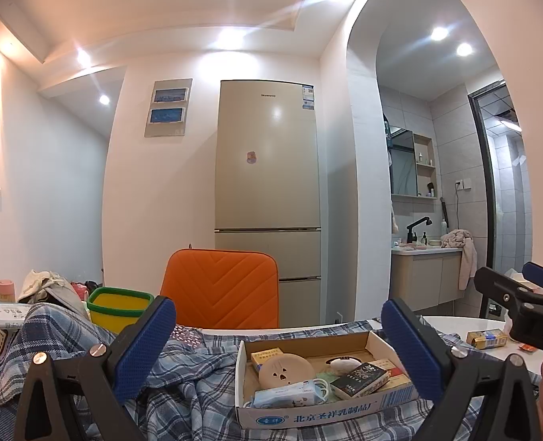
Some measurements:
Q: Compare the spot at x=473, y=229 with the spot at x=75, y=223: which one is closer to the camera?
A: the spot at x=473, y=229
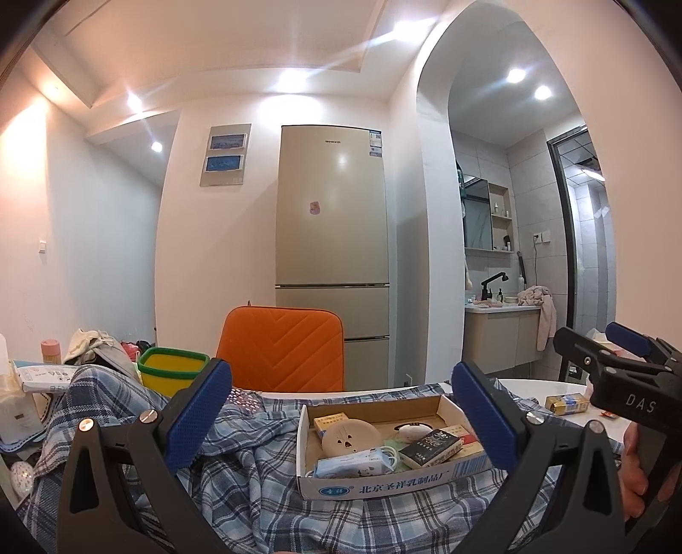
Q: Compare the spot at x=489, y=135 with the spot at x=261, y=498: which one is closer to the camera?
A: the spot at x=261, y=498
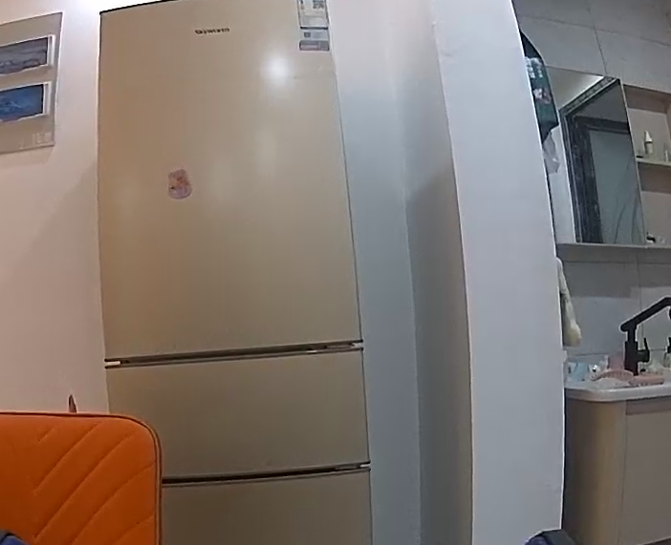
Q: Compare the spot at x=300, y=86 with the spot at x=617, y=50: which one is closer to the camera?
A: the spot at x=300, y=86
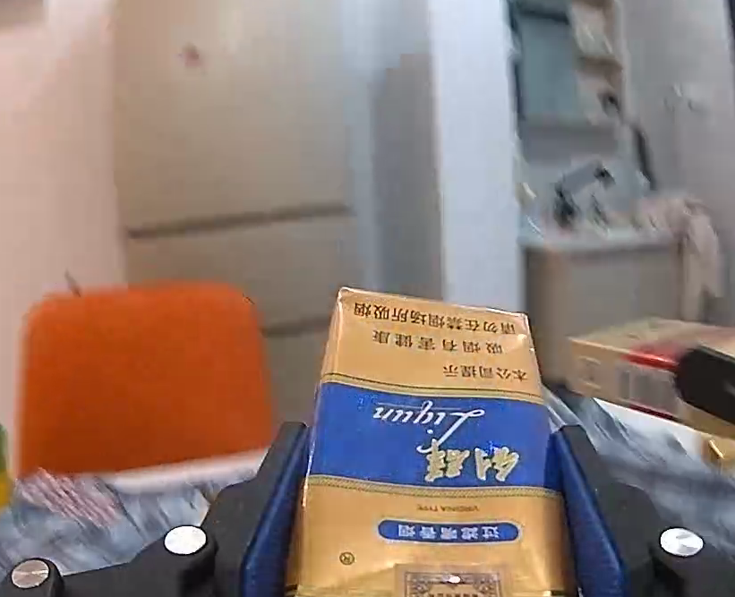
Q: Compare the spot at x=561, y=41 with the spot at x=344, y=550: which one is closer to the camera?
A: the spot at x=344, y=550
